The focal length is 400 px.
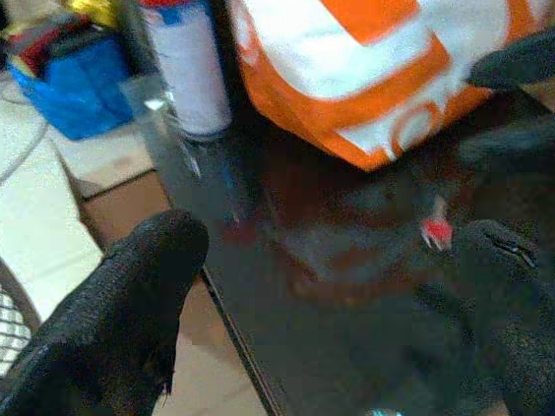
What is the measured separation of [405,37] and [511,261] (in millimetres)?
268

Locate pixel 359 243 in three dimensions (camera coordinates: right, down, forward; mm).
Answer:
(69, 30, 333)

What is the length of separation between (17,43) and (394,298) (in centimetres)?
140.8

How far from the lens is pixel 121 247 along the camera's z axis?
0.08m

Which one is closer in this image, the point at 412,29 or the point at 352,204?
the point at 412,29

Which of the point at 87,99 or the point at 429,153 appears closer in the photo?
the point at 429,153

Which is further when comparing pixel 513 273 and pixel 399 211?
pixel 399 211

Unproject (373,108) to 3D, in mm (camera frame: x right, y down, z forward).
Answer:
(81, -83, 332)

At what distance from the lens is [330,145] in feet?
1.18

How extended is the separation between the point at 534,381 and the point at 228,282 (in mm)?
274

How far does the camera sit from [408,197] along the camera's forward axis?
1.176 ft

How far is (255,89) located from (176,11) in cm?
9.4

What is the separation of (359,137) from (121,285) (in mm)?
311

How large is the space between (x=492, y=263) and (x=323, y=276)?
23.9cm

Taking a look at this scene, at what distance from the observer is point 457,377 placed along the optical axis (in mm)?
251

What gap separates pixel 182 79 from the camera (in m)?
0.39

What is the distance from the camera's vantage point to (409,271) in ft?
1.01

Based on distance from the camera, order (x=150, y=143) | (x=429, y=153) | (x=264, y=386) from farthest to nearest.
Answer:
(x=150, y=143) → (x=429, y=153) → (x=264, y=386)

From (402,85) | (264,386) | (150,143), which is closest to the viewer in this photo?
(264,386)

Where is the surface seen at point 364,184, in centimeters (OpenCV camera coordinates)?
(8.3, -2.2, 37.6)

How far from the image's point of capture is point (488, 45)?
1.132 ft

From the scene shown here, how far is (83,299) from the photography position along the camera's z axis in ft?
0.21

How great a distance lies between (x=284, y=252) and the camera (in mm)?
338
